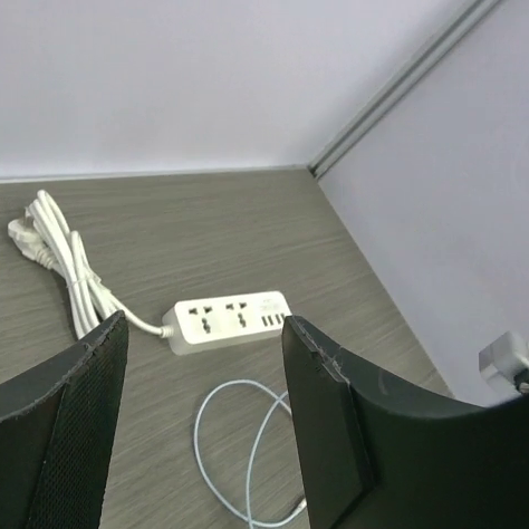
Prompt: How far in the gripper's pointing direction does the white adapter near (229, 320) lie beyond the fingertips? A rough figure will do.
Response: It's 0.19 m.

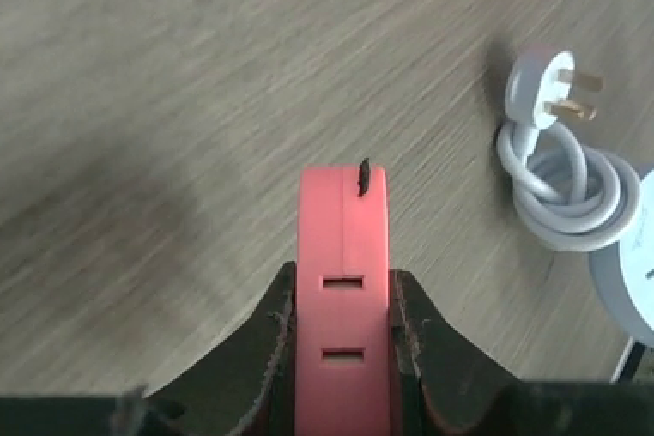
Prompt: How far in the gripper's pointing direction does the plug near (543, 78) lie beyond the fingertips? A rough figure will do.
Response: It's 0.15 m.

